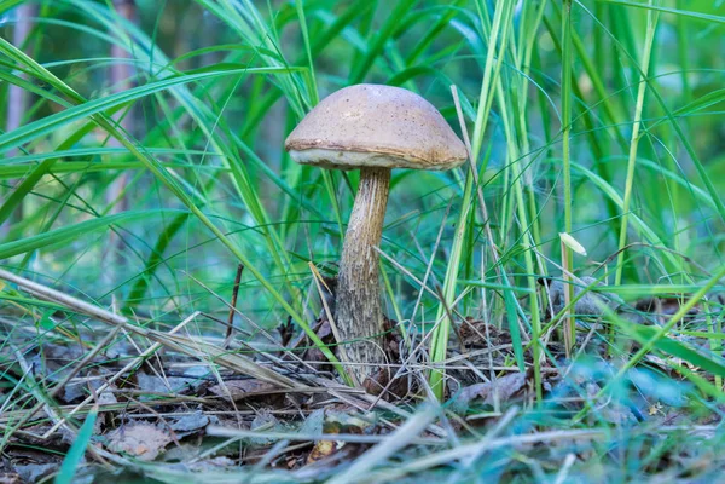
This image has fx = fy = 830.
The scene depth at the mushroom cap at pixel <375, 132> is 34.2 centimetres.
In reality, the mushroom stem at pixel <363, 275> is 1.8 centimetres wide.
The z-distance from the camera to the twig at pixel <233, 306> is 39.0 centimetres.
The range from the camera to the mushroom stem at pixel <363, 275> is 39.0 centimetres.
